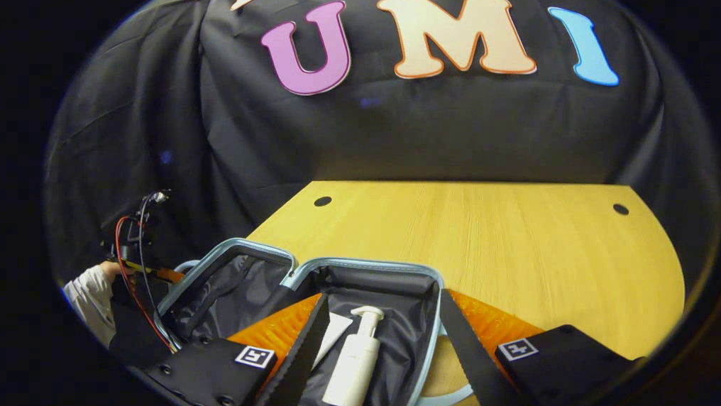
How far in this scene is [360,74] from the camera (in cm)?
52.0

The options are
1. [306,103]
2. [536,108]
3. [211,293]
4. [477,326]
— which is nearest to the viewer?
[477,326]

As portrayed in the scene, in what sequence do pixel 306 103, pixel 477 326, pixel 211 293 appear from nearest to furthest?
pixel 477 326 → pixel 211 293 → pixel 306 103

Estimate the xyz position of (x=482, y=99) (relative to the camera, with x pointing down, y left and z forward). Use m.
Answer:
(-0.303, -0.304, 0.464)

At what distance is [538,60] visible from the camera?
33.2 cm

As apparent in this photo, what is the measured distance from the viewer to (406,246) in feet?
1.45

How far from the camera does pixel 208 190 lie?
0.71m

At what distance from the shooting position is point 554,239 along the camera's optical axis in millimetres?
342

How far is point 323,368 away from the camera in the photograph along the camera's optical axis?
0.23m

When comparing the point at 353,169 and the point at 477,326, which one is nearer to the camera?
the point at 477,326

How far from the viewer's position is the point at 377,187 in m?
0.68

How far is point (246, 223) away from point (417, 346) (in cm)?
78.0

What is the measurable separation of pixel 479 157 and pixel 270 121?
672mm

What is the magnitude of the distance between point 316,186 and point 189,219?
1.650 feet

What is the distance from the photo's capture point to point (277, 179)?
83.1cm

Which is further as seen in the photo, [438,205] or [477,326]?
[438,205]

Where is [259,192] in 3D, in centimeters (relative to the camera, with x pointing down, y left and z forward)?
(-4.5, 40.6, 85.0)

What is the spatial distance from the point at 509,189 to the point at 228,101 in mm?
1016

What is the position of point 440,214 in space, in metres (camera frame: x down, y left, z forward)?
(0.032, -0.186, 0.509)

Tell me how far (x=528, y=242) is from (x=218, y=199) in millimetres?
962

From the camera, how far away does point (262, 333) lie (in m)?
0.09

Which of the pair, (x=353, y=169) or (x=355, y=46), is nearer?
(x=355, y=46)

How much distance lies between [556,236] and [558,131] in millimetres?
337
